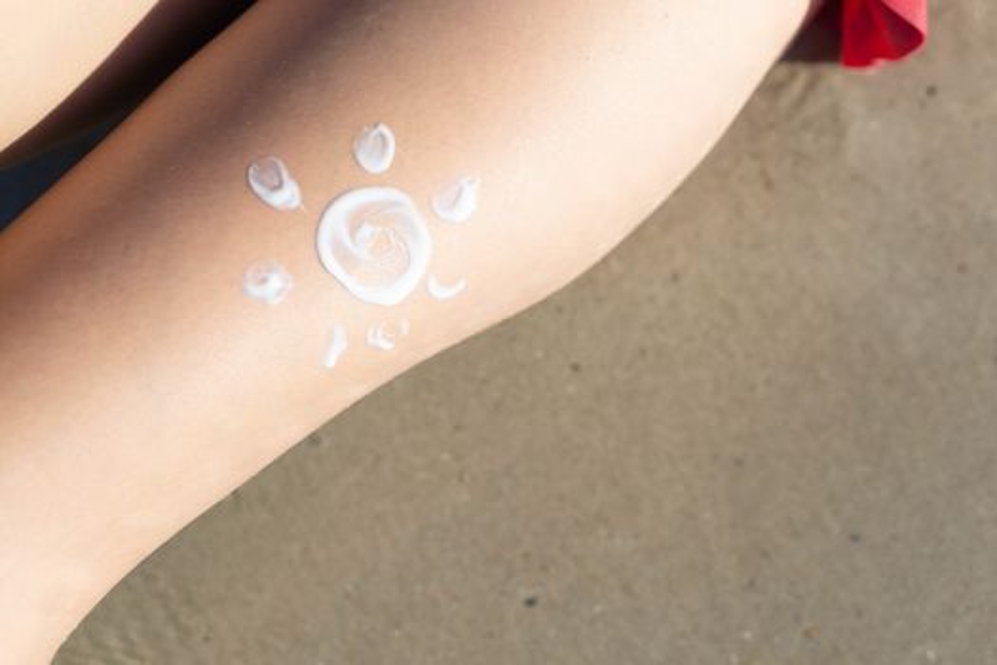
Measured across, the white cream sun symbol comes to 77 mm.
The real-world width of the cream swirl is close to 40 mm.
